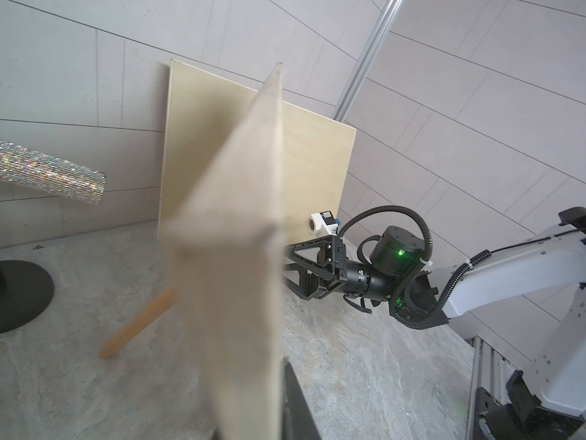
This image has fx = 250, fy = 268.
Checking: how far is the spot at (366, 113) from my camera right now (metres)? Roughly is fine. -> 0.85 metres
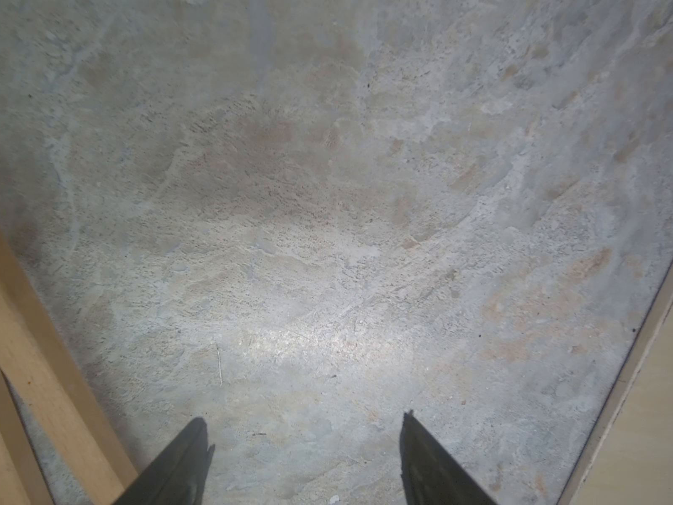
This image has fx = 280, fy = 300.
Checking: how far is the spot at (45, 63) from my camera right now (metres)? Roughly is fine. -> 0.11 metres
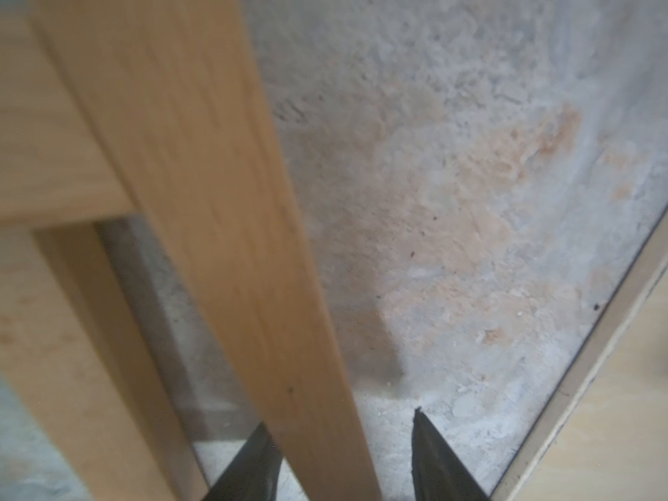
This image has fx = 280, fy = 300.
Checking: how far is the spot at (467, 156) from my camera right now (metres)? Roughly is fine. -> 0.07 metres
